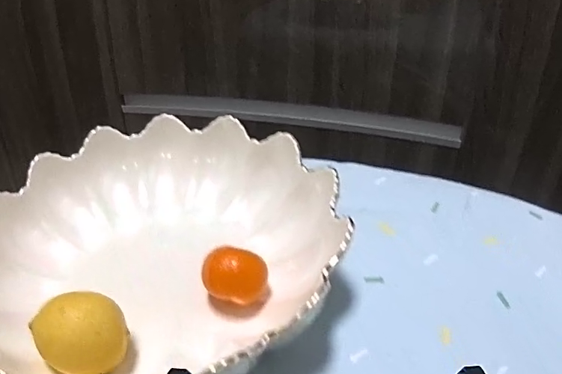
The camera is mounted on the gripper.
Which horizontal direction in the frame leads the small orange at (x=234, y=273) to the lemon?
left

Where is the white scalloped bowl at (x=92, y=216) relative to the small orange at (x=234, y=273) in the image, left or right?
left

Would a 3 inches gap between the fingers be too small for the small orange at (x=234, y=273)? (Y/N)
N

In the image, should the white scalloped bowl at (x=92, y=216) move up or down to reach the small orange at (x=234, y=273)?
down

Which way does the lemon need to move relative to the camera to reach the white scalloped bowl at (x=92, y=216), farther or closer?
farther

Hey, in this wrist-cam shot, is the white scalloped bowl at (x=92, y=216) down or up from the lemon?
up

